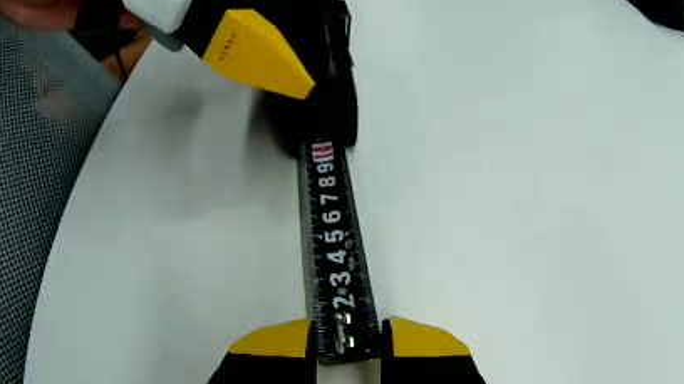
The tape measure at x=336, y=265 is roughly 2.2 centimeters across.
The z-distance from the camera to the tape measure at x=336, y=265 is 12.8 centimeters.
